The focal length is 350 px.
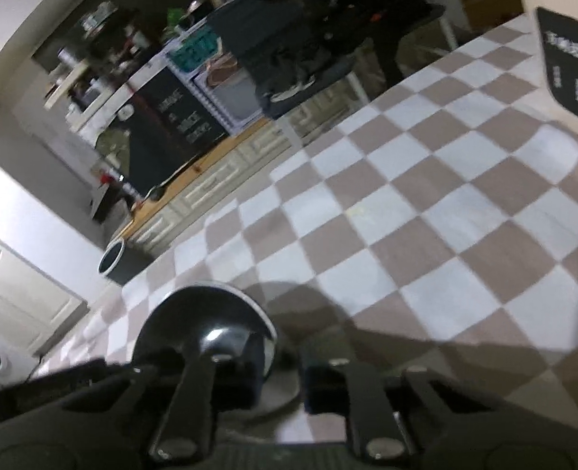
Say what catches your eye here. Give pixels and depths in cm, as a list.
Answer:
- brown-and-white checked cloth [447, 210]: 19.9 cm

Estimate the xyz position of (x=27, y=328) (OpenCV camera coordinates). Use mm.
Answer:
(-1972, 658, 2040)

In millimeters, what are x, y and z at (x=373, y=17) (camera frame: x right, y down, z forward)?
(355, -927, 1257)

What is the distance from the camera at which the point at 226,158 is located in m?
1.84

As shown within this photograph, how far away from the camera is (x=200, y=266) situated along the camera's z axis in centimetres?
30.2

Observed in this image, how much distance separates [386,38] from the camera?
48.55 inches

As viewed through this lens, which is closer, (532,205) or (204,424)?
(204,424)

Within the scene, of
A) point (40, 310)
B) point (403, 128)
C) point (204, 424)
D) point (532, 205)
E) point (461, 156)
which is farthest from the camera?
point (40, 310)

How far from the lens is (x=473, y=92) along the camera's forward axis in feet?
0.82

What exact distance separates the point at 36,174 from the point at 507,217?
2.23m

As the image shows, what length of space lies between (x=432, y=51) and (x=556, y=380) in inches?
73.25

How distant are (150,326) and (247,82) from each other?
163.7 cm

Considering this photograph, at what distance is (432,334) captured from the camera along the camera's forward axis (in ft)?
0.52

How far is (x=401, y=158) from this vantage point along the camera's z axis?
248mm

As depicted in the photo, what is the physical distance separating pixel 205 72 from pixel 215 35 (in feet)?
0.63

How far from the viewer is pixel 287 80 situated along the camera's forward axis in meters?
1.34

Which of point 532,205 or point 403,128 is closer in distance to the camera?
point 532,205

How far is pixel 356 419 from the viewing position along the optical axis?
6.3 cm
